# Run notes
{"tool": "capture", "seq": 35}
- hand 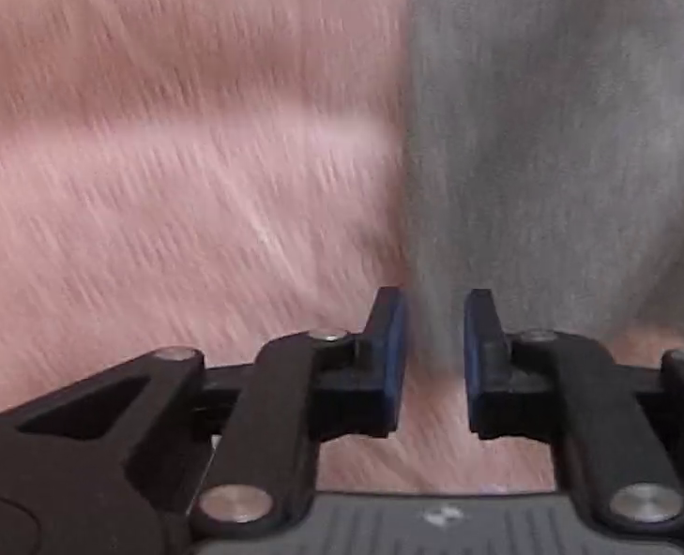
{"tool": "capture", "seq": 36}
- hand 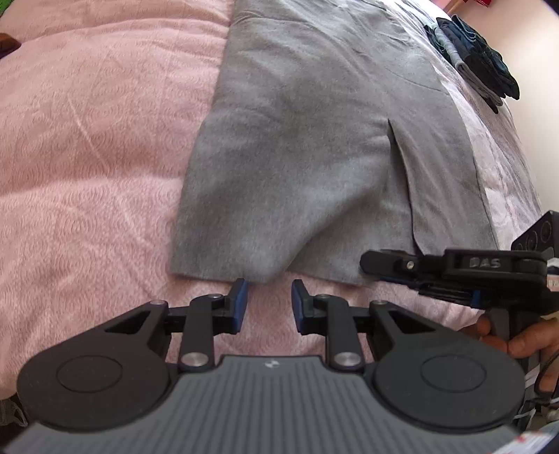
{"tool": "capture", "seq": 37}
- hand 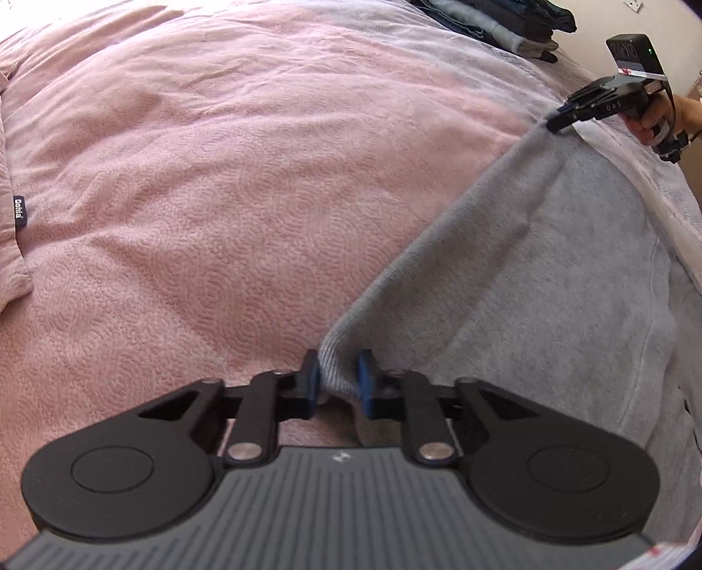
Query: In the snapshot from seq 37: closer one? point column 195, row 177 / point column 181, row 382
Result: Of point column 195, row 177 and point column 181, row 382, the camera is closer to point column 181, row 382.
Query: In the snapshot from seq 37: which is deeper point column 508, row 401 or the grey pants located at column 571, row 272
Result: Of point column 508, row 401 and the grey pants located at column 571, row 272, the one farther from the camera is the grey pants located at column 571, row 272.
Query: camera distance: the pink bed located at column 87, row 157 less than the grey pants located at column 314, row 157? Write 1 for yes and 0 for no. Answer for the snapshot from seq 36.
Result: 1
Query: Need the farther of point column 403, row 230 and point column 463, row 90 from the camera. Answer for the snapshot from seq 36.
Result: Between point column 403, row 230 and point column 463, row 90, the greater distance from the camera belongs to point column 463, row 90.
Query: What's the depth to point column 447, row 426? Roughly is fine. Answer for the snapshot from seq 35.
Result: The estimated depth of point column 447, row 426 from the camera is 194 mm.
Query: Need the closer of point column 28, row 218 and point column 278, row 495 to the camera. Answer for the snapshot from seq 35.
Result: Between point column 278, row 495 and point column 28, row 218, the nearer to the camera turns out to be point column 278, row 495.
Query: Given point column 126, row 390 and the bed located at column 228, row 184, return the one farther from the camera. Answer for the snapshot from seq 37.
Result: Comparing the bed located at column 228, row 184 and point column 126, row 390, the more distant object is the bed located at column 228, row 184.
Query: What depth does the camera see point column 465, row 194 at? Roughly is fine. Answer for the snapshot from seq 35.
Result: The range from the camera to point column 465, row 194 is 196 mm.
